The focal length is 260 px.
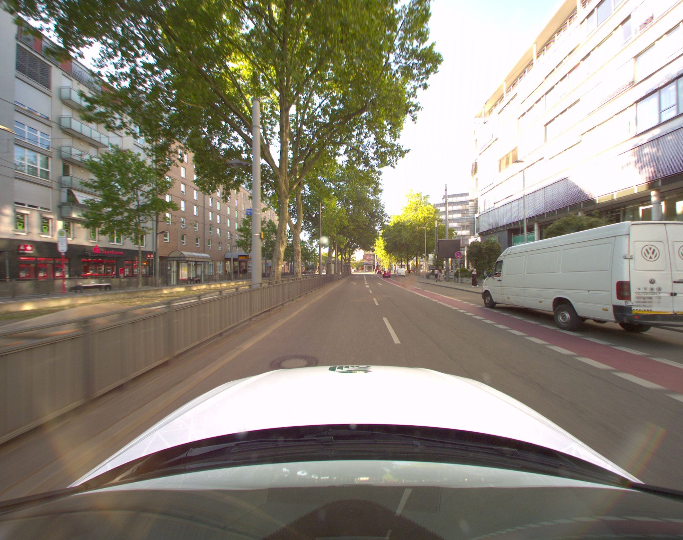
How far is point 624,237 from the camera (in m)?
5.37

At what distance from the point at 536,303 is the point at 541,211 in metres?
24.6

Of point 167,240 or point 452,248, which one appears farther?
point 167,240

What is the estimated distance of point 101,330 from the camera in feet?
10.0

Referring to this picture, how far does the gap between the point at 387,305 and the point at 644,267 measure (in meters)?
7.82

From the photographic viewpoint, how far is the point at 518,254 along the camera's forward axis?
29.5 feet

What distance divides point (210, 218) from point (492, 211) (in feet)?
164

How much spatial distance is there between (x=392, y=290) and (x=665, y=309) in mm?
15128

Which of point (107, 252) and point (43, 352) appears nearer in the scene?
point (43, 352)

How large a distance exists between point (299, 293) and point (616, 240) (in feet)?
34.2

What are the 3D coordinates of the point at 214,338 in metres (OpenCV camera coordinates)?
(-2.54, 1.34, 4.94)

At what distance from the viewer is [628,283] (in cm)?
519

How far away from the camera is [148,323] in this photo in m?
3.38

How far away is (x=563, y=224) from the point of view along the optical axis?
1449 cm

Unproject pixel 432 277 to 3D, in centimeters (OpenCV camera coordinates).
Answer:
(1362, 137, 4028)

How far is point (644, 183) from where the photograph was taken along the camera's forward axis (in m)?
17.2

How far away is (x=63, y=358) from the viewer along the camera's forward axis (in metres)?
2.41

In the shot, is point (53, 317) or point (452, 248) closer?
point (53, 317)

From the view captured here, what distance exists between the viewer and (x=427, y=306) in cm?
1120

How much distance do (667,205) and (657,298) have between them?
83.3 ft

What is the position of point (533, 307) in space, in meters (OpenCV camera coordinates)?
(5.91, 1.23, 8.07)

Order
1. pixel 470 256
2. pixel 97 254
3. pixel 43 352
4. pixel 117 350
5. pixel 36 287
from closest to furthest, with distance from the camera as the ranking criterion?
pixel 43 352 < pixel 117 350 < pixel 36 287 < pixel 470 256 < pixel 97 254

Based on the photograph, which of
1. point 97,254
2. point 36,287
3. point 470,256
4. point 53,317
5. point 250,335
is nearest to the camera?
point 250,335
